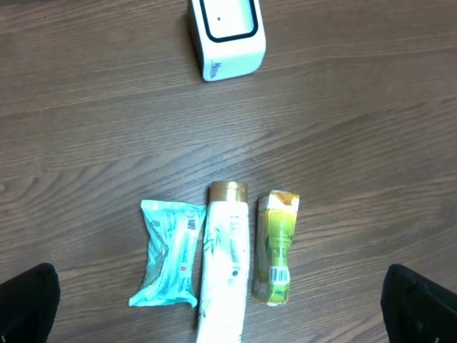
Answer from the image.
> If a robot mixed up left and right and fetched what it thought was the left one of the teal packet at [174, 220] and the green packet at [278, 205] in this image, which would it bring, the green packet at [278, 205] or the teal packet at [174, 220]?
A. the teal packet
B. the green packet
B.
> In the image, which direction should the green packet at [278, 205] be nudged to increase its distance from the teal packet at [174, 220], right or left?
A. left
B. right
B.
